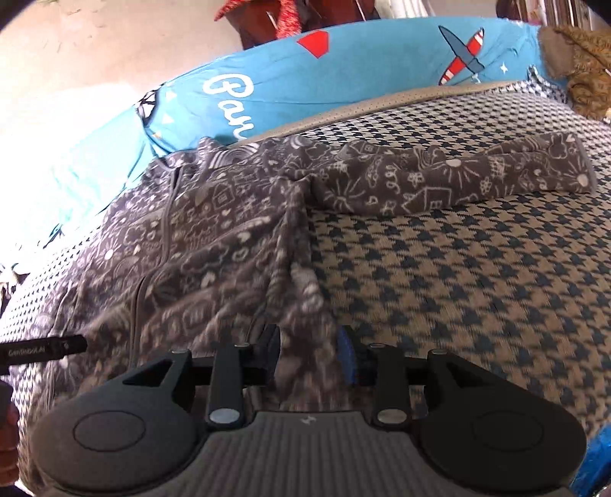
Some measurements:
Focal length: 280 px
**Tell me the distance from the viewpoint to the cover at (477, 287). Tell me briefly.**
From where the picture was taken, the cover at (477, 287) is about 183 millimeters away.

**i need the depth for the jacket at (214, 229)
Tell me briefly.**
The camera sees the jacket at (214, 229) at a depth of 316 millimeters.

**Camera distance of the point at (311, 289)? Tell me briefly.**
From the viewpoint of this photo, the point at (311, 289) is 201 millimeters away.

**Is the point at (141, 78) further away from the camera than the point at (99, 211)?**
yes

**How far back from the lens is the point at (197, 161)? Tell me briefly.**
In this image, the depth of the point at (197, 161) is roughly 435 millimeters.

